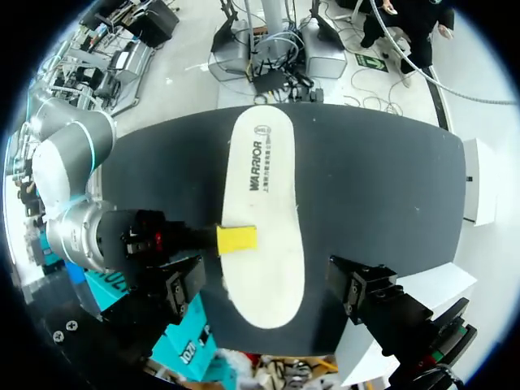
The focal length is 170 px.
the insole @ 264,276 distance to camera (centimetres):
16.2
the insole @ 264,276 breadth (centimetres):
7.3
